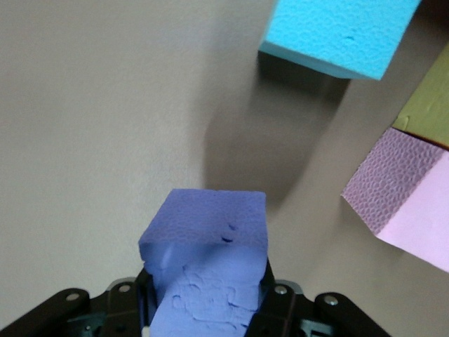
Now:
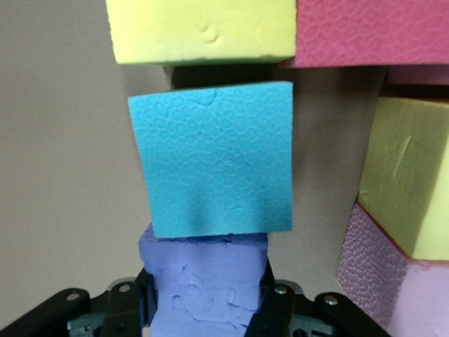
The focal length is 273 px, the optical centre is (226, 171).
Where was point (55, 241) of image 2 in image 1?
[105, 59]
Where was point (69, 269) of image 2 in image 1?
[104, 96]
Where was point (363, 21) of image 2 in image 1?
out of view
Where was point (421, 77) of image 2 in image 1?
out of view
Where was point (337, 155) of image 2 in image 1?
[396, 77]
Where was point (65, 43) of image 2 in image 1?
out of view
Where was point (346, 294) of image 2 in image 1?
[352, 201]
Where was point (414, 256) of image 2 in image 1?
out of view
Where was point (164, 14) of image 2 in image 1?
out of view
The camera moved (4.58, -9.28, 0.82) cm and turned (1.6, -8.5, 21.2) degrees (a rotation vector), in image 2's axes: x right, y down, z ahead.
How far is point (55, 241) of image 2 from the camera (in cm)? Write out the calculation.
Same point in image 1: (105, 59)
Lens distortion: small
With the camera's turn undone = (105, 59) rotated by (-1.6, 8.5, -21.2) degrees = (123, 115)
Parallax in y = 115 - 241 = -126 px
Pixels from centre = 115 - 171 = -56 px
Depth = (focal length * move down - pixels from centre * move ahead) / parallax = (273 * (-9.28) - (-56) * 0.82) / (-126) = (-2533.44 - (-45.92)) / (-126) = -2487.52 / (-126) = 19.7 cm
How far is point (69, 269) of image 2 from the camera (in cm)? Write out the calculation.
Same point in image 1: (104, 96)
Lens distortion: small
With the camera's turn undone = (104, 96) rotated by (-1.6, 8.5, -21.2) degrees = (134, 147)
Parallax in y = 147 - 269 = -122 px
Pixels from centre = 147 - 171 = -24 px
Depth = (focal length * move down - pixels from centre * move ahead) / parallax = (273 * (-9.28) - (-24) * 0.82) / (-122) = (-2533.44 - (-19.68)) / (-122) = -2513.76 / (-122) = 20.6 cm
